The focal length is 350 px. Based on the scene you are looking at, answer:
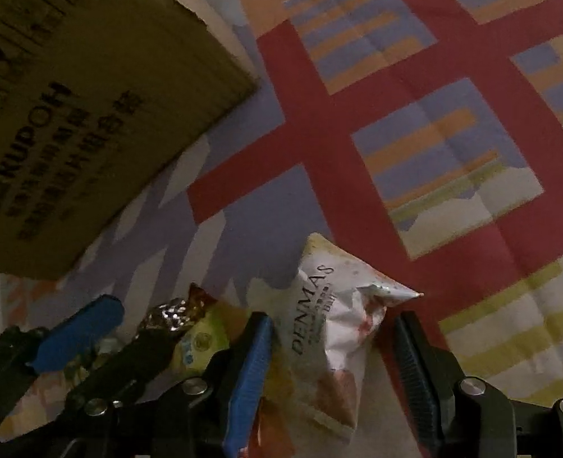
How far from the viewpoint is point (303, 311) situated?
0.376ft

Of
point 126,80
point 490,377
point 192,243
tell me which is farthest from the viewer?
point 192,243

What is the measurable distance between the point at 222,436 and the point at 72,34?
146 millimetres

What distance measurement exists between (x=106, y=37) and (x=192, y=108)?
6.5cm

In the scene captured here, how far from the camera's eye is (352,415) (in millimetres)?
106

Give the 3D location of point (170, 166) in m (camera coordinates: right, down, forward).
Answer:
(-0.069, -0.038, 0.203)

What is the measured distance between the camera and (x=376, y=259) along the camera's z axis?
133 millimetres

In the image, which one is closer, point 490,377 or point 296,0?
point 490,377

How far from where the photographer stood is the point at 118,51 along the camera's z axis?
0.122 meters

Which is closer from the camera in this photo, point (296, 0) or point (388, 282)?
point (388, 282)

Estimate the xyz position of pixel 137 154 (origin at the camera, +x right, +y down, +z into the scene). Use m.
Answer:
(-0.082, -0.041, 0.181)

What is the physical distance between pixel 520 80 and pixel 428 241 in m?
0.086

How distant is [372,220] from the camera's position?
0.450ft

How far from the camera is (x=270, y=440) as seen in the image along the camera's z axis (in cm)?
13.8

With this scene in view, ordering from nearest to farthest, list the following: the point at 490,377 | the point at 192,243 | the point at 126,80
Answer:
the point at 490,377
the point at 126,80
the point at 192,243

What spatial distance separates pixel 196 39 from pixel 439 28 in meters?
0.118

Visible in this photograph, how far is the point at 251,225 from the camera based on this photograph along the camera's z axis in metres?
0.165

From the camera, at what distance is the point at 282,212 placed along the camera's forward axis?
0.519 feet

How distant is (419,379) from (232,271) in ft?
0.342

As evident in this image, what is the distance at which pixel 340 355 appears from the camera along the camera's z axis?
4.27 inches

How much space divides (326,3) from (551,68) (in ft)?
0.439

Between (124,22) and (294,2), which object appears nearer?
(124,22)

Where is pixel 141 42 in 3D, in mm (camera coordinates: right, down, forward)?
(-63, -78, 124)
